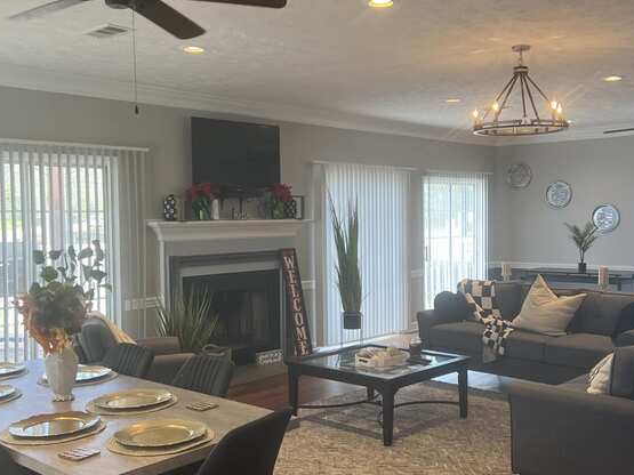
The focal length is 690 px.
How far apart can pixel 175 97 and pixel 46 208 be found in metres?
1.51

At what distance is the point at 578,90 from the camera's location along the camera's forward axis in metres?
6.25

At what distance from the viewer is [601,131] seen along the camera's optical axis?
9.09m

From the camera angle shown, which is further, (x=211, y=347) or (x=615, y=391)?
(x=211, y=347)

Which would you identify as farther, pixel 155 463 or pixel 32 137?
pixel 32 137

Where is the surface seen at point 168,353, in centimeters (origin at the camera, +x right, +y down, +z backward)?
(-113, 88, -529)

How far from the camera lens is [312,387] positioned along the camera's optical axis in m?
6.17

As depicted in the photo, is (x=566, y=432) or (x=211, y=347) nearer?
(x=566, y=432)

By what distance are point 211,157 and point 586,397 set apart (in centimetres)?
399

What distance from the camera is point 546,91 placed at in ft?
20.5

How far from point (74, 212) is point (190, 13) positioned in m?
2.45

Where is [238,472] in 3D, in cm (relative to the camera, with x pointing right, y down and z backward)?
(-26, 77, -228)

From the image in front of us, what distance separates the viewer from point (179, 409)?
281 centimetres

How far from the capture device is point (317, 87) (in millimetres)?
5989

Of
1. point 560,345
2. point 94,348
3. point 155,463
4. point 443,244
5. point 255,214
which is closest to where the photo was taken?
point 155,463

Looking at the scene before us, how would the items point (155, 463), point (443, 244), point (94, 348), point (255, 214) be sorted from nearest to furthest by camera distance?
point (155, 463) → point (94, 348) → point (255, 214) → point (443, 244)

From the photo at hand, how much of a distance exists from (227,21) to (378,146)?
4619 mm

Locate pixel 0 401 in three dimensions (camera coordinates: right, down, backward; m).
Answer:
(-1.33, 0.69, -2.93)

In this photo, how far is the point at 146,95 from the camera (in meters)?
5.94

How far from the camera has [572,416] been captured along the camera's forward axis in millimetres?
3645

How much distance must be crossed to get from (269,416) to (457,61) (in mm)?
3414

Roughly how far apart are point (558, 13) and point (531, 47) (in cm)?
77

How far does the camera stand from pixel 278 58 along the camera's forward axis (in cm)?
484
